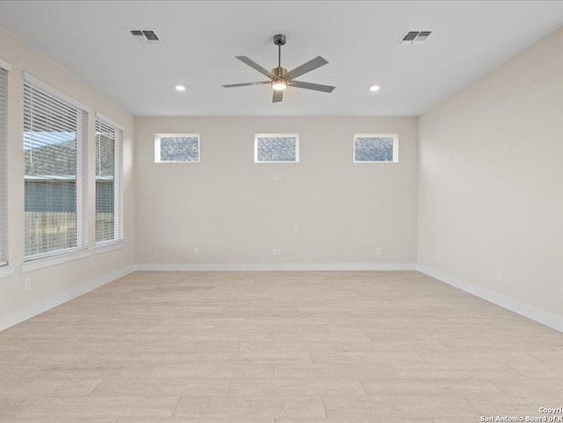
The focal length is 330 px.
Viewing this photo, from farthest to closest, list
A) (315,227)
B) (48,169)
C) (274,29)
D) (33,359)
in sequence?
(315,227)
(48,169)
(274,29)
(33,359)

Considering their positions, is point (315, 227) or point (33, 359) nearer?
point (33, 359)

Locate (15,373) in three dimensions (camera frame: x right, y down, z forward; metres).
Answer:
(-1.90, 1.16, 2.32)

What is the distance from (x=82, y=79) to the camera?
14.9ft

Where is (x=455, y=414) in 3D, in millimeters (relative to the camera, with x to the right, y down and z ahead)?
(999, 1164, 1894)

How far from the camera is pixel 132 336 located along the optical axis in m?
3.04

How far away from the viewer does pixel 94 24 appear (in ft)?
10.3

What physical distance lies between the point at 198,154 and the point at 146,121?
1.19m

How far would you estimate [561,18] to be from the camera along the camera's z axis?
3.09m

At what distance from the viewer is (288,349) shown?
9.05ft

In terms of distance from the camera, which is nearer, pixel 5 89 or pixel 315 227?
pixel 5 89

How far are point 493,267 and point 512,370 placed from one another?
2210 mm

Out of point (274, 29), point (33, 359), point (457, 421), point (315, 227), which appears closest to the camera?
point (457, 421)

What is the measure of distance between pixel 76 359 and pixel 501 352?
3433 millimetres

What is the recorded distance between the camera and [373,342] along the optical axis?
292 cm

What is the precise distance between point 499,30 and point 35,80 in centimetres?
496

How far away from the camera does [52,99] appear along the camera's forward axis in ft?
13.3

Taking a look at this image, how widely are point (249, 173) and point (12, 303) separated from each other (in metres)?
4.12

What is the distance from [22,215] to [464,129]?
5.85 m

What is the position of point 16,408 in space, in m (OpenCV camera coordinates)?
(-1.56, 1.16, 1.92)

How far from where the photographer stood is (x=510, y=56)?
3904mm

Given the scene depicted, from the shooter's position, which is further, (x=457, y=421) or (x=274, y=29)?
(x=274, y=29)

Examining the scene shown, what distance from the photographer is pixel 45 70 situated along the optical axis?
12.6 ft
